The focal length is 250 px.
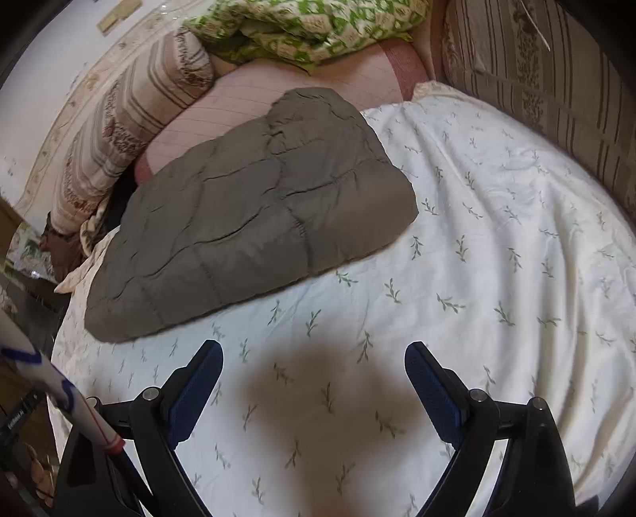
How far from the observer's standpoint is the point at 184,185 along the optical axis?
26.9 centimetres

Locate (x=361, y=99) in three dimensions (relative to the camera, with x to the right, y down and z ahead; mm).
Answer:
(103, -382, 425)

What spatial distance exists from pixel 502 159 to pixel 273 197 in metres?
0.306

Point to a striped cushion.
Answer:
[557, 92]

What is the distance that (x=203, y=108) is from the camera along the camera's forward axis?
42.3 centimetres

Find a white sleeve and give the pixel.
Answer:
(59, 385)

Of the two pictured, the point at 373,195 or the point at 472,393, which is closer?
the point at 472,393

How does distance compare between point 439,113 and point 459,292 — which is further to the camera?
point 439,113

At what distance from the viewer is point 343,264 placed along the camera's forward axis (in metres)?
0.249

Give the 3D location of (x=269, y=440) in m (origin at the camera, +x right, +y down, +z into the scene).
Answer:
(-0.039, 0.143, 0.172)

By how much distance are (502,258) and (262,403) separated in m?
0.251

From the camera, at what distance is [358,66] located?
0.374 m

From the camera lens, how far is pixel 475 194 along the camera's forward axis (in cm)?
21.6

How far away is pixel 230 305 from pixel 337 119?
256mm

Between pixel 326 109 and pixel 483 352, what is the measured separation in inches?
12.44

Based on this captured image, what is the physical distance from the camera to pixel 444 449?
120 millimetres

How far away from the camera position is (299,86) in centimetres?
40.0

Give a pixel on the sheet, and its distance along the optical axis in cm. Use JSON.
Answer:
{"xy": [496, 247], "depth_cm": 17.7}

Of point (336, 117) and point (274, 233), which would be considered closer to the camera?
point (274, 233)

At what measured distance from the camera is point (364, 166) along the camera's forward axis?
0.192 meters
